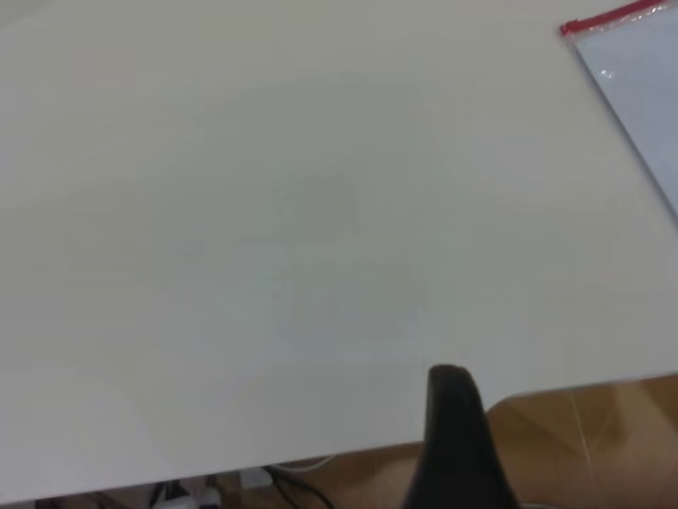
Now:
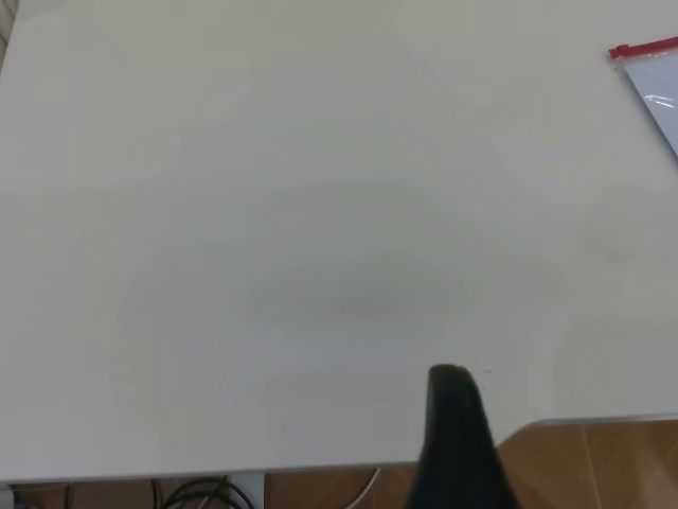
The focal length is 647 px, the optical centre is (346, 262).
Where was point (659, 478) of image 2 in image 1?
[631, 389]
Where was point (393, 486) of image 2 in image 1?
hidden
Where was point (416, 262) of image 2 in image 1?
[394, 259]
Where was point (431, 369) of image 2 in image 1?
on the gripper
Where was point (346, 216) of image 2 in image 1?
[325, 220]
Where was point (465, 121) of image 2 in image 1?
[428, 113]
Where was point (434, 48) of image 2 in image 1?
[393, 38]
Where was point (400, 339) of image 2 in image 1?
[386, 334]
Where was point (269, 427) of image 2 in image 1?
[277, 427]
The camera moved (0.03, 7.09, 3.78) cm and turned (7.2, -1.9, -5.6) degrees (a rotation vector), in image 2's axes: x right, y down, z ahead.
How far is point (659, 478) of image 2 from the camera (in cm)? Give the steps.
In image 1: (631, 389)
Lens distortion: small
With the camera's turn undone = (631, 389) rotated by (-7.2, 1.9, 5.6) degrees = (649, 509)
Shift in y = 509 − 478 = 31 px
Pixels from centre = 509 − 262 = 247 px
Depth = (focal length × move down − pixels from centre × move ahead) ÷ shift = (647 × 7.09 − 247 × 3.78) ÷ 31 = (4587.23 − 933.66) ÷ 31 = 3653.57 ÷ 31 = 117.9 cm
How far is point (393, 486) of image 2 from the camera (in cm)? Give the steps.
In image 1: hidden, so can't triangulate
Depth by eye ≈ 114.2 cm
